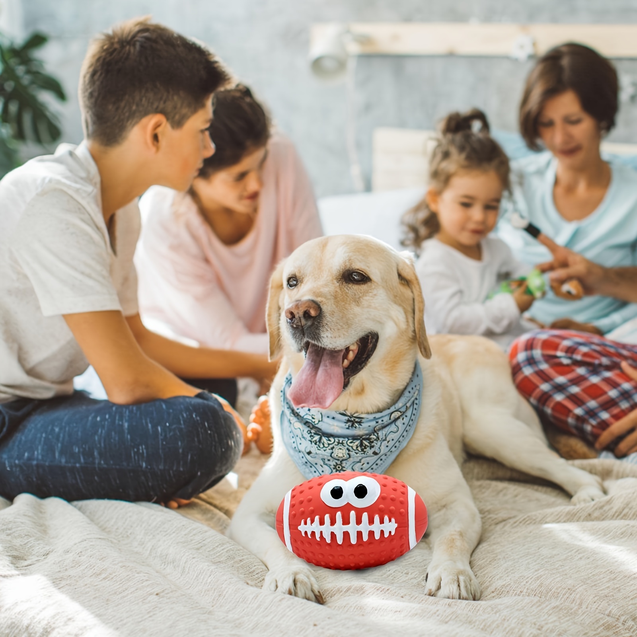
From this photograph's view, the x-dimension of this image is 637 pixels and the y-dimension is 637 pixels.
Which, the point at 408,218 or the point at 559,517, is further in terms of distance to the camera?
the point at 408,218

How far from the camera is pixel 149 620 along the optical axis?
3.56ft

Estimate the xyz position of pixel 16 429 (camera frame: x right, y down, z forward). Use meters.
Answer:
(-0.81, 0.30, 1.73)

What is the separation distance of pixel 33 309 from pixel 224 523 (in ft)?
2.54

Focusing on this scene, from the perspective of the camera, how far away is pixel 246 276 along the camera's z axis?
9.18 ft

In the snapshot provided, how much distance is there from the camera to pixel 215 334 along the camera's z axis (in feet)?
8.86

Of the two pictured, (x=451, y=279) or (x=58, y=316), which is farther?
(x=451, y=279)

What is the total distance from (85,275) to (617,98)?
2.54 metres

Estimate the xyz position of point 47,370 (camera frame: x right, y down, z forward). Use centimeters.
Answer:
(-77, 15, 184)

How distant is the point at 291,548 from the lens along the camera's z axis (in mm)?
1291

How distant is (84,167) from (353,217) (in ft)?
6.13

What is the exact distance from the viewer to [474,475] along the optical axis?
1.92 meters

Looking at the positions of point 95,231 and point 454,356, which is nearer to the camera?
point 95,231

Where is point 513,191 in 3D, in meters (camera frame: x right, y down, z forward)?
(0.92, -0.60, 3.06)

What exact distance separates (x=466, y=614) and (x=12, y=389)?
1337mm

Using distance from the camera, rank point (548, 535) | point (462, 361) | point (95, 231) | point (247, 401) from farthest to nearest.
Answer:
1. point (247, 401)
2. point (462, 361)
3. point (95, 231)
4. point (548, 535)

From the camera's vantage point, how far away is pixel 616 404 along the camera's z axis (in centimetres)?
200

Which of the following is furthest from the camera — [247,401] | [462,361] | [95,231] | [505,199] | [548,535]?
[505,199]

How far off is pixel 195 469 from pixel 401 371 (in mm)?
579

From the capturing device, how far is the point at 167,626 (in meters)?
1.06

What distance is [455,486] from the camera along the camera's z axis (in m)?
1.57

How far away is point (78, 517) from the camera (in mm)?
1479

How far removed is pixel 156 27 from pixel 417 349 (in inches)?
48.1
